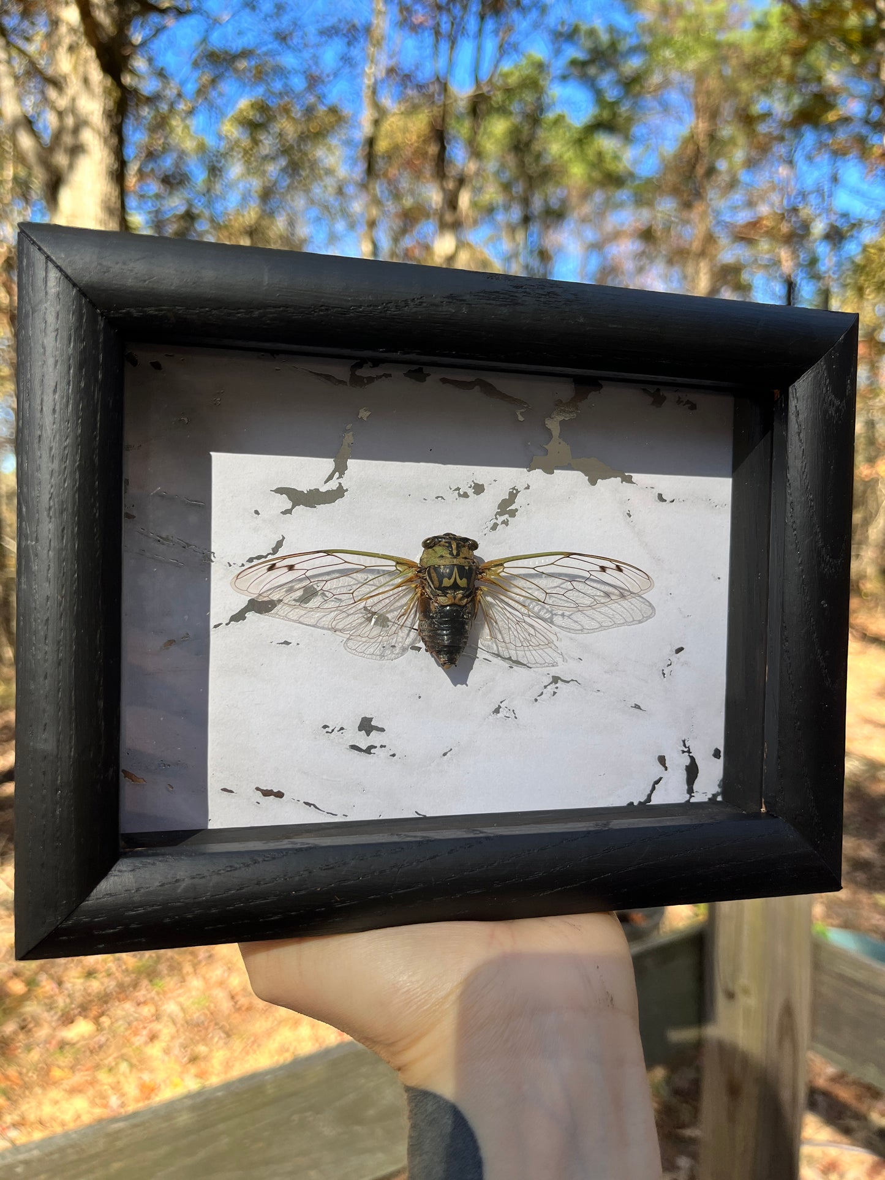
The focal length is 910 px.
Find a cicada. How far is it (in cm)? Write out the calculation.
Location: (451, 599)
Opposite edges: (235, 589), (653, 607)
Span in the image = sqrt((653 - 235)^2 + (607 - 589)^2) = 418 px
Actual span: about 11.4 cm
Distance = focal length * actual span / span in the image = 910 * 11.4 / 418 = 24.8 cm
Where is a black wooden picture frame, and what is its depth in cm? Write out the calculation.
Location: (417, 850)
Opposite edges: (21, 590), (847, 602)
Span in the image = sqrt((847 - 21)^2 + (602 - 590)^2) = 826 px
Actual span: about 20.6 cm
Distance = focal length * actual span / span in the image = 910 * 20.6 / 826 = 22.7 cm
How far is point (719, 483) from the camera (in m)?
0.262
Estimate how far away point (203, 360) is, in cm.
22.6
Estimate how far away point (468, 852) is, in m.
0.232
